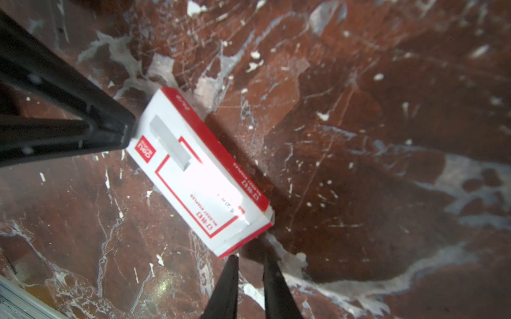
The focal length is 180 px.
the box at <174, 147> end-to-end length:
7 cm
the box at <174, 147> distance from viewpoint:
8 cm
